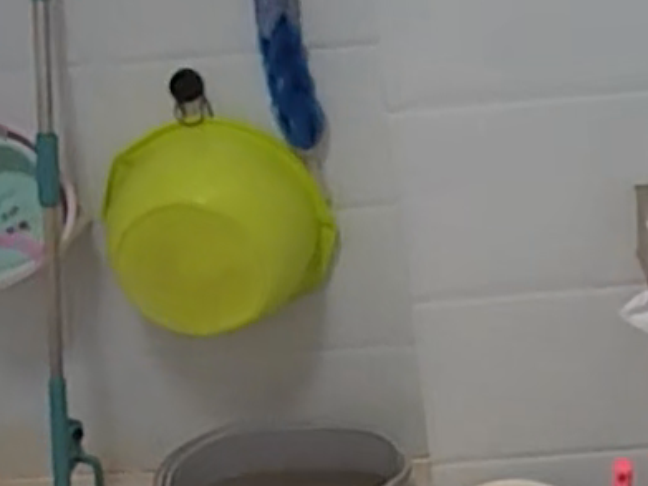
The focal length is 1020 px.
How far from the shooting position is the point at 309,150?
67.43 inches

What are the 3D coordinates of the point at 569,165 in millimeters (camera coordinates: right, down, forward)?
(339, -108, 1381)

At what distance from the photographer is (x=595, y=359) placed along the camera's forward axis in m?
1.447

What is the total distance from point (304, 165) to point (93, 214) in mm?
387

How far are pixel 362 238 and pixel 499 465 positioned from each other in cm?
46.3

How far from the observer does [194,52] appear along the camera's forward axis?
1695 millimetres

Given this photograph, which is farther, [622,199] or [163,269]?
[163,269]

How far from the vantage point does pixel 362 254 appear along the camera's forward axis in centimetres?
180.2

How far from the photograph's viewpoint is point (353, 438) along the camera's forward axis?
6.069 feet

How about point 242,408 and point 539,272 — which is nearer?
point 539,272

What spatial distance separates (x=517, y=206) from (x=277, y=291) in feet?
1.458

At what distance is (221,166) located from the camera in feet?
5.617

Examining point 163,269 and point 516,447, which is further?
point 163,269

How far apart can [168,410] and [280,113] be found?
1.948ft

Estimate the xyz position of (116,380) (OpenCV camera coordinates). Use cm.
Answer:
(-37.0, 25.0, 192.5)

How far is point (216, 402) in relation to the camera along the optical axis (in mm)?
1909

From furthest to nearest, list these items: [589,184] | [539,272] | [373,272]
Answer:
1. [373,272]
2. [539,272]
3. [589,184]

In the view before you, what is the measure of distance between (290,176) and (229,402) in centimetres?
46.8

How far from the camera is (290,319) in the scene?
1927mm

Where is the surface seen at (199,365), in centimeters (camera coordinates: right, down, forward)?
(-22.4, 22.6, 192.7)

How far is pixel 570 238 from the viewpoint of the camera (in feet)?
4.929

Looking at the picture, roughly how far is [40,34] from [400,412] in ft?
2.863

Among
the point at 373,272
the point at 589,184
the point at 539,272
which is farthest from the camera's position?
the point at 373,272
